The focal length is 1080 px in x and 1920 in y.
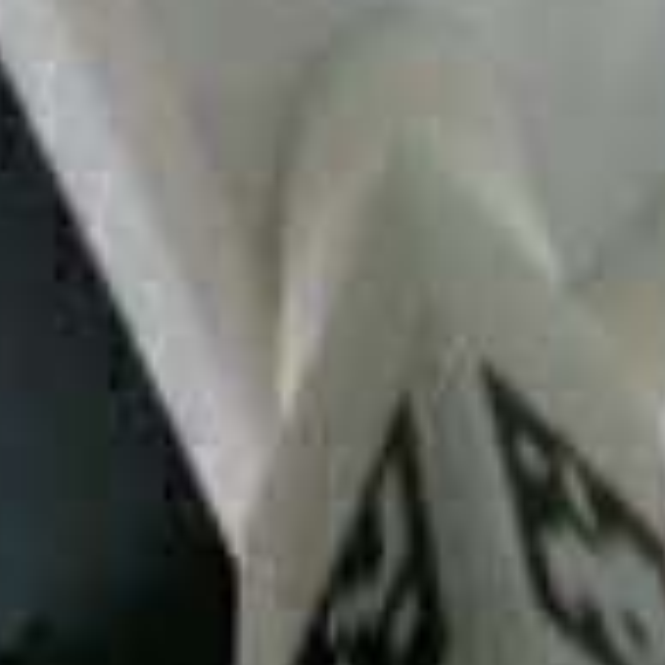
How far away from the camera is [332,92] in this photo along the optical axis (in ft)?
0.450

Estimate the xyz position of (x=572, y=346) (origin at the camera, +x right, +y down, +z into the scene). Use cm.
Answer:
(2.3, 0.1, 10.2)

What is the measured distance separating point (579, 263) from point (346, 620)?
7.6cm

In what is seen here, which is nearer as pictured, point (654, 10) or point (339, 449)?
point (339, 449)

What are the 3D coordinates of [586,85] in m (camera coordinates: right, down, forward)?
(0.035, -0.019, 0.145)

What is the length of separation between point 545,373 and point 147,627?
0.086 metres

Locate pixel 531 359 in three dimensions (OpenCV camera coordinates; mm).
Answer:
(17, 1, 94)

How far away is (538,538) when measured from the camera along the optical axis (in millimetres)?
76

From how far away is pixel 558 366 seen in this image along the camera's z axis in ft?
0.318

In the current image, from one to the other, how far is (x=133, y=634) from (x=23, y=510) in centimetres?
1.9

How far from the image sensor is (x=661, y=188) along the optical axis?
0.149m

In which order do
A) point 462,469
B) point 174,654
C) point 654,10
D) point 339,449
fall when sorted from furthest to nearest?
point 174,654 → point 654,10 → point 339,449 → point 462,469

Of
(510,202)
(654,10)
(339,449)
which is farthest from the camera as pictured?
(654,10)

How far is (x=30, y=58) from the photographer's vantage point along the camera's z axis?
11.3cm

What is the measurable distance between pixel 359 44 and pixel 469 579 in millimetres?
75

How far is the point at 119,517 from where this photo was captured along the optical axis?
0.523 ft

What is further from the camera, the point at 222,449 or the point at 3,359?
the point at 3,359

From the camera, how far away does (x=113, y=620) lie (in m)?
0.164

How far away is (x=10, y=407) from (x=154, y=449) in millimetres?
19

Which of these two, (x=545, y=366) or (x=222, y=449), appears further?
(x=222, y=449)

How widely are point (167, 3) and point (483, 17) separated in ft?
0.134

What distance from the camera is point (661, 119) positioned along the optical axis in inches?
5.76

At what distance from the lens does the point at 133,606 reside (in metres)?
0.163
